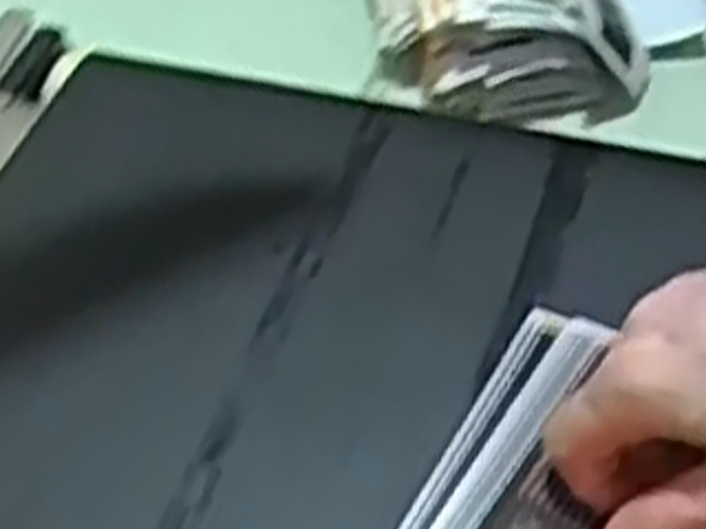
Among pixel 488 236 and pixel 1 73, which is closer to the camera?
pixel 488 236

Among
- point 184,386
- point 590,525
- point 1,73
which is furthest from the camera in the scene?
point 1,73

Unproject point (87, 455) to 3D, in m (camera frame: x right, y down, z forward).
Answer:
(-0.096, 0.069, 0.568)

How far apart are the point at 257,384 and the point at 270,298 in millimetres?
41

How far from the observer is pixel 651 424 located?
47.0cm

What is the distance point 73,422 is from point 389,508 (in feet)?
0.401

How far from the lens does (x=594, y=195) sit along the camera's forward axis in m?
0.626

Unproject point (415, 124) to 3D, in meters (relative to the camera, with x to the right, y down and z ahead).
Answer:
(0.027, -0.059, 0.645)

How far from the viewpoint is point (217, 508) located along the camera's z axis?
1.752ft

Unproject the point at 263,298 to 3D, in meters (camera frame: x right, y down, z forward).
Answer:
(-0.035, 0.013, 0.607)

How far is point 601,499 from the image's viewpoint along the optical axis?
0.507 m

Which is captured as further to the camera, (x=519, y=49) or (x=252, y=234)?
(x=519, y=49)

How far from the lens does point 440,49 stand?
77.5 cm

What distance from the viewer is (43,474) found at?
0.563m

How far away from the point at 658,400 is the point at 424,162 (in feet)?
0.639

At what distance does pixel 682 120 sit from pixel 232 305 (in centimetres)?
28.7

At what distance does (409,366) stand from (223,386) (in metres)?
0.070

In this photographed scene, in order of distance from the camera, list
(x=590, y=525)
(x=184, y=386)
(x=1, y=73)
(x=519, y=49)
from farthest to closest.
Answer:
(x=519, y=49)
(x=1, y=73)
(x=184, y=386)
(x=590, y=525)

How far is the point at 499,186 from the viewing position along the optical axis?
0.619 m

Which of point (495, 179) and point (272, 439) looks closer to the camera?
point (272, 439)

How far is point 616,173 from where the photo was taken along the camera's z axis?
63.9 centimetres

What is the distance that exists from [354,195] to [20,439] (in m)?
0.159

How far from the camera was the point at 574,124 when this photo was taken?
78.3cm
